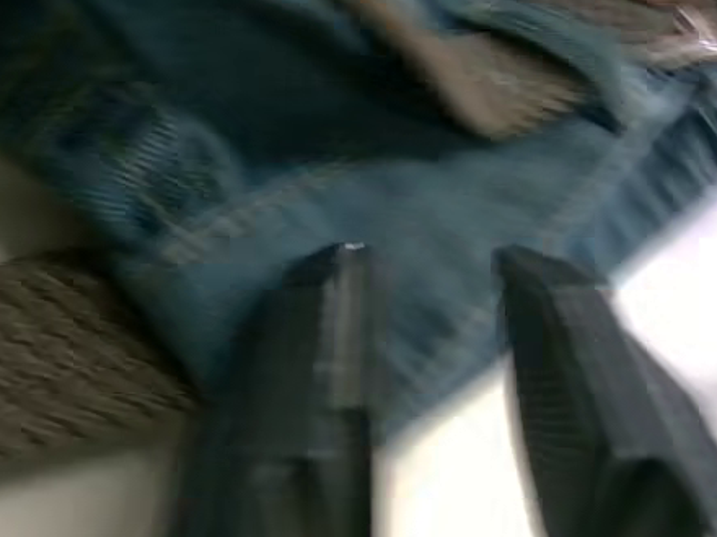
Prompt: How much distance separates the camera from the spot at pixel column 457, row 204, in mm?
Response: About 122 mm.

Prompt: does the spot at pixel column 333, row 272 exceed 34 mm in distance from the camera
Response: Yes.

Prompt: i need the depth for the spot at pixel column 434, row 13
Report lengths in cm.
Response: Looks like 13.3 cm.

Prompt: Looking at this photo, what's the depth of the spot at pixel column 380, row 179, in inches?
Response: The camera is 4.6 in from the spot at pixel column 380, row 179.

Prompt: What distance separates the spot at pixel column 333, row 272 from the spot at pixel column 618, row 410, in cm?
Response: It's about 3.6 cm.

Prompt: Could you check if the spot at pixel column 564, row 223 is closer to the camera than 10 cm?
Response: No.

